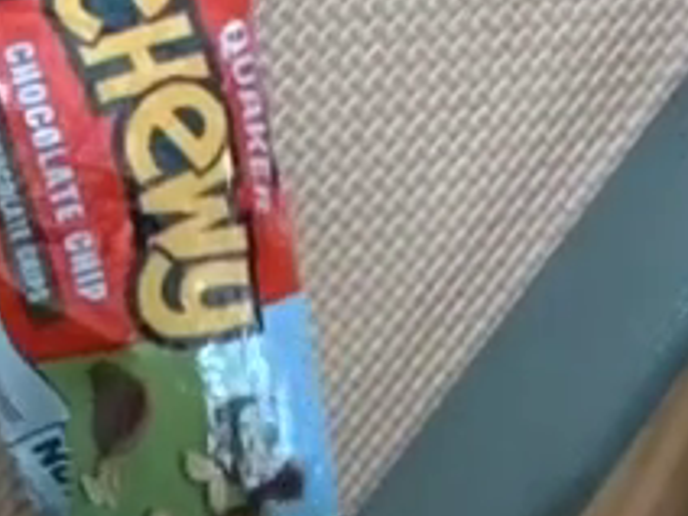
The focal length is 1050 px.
Q: Please report the distance between the lens and the point at (634, 264). In centimeters, please. Tell me briefly.
A: 14.1 cm from the camera.
Q: Please report the distance between the lens and the Chewy granola bar @ (105, 287). In centimeters, please. Tell me briefly.
A: 8.9 cm from the camera.
Q: Please report the distance between the lens and the point at (183, 4). In centimeters, please. Tell me briefly.
A: 9.2 cm from the camera.
Q: Please report the distance between the lens and the point at (683, 423). In centimeters, please. Tell me briefly.
A: 14.6 cm from the camera.
Q: Please report the distance between the lens and the point at (30, 296). In centimeters, please. Tell me briefly.
A: 8.8 cm from the camera.
Q: Please report the distance between the lens and the point at (384, 446). In centimeters, please. Tell me briefly.
A: 12.5 cm from the camera.
Q: Depth of the point at (374, 92) from the viewer in centimeters? Tell me briefly.
A: 12.4 cm or so.
